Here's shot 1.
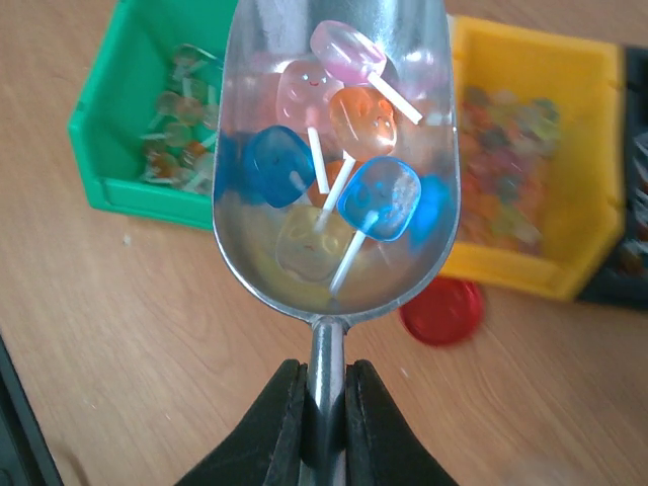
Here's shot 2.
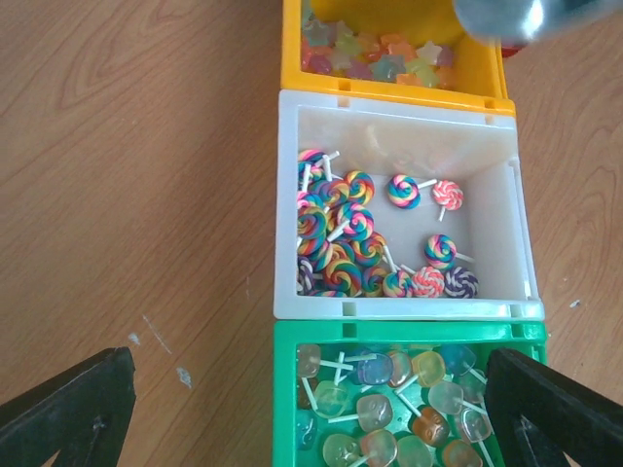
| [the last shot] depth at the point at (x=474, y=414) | 24.7 centimetres. |
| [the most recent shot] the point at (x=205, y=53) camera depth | 28.8 centimetres. |
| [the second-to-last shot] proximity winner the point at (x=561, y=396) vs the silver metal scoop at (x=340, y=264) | The silver metal scoop at (x=340, y=264). |
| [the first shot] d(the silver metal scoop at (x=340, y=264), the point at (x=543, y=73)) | 29.0 centimetres. |
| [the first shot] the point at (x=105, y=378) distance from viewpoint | 29.9 centimetres. |
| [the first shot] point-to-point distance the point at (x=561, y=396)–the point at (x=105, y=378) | 34.7 centimetres. |
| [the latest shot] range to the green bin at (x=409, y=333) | 18.4 centimetres. |
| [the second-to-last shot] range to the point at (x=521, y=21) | 37.8 centimetres. |
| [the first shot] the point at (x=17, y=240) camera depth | 32.4 centimetres. |
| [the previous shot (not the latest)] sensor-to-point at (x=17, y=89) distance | 35.6 centimetres. |
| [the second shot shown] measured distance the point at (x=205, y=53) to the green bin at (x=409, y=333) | 24.8 centimetres. |
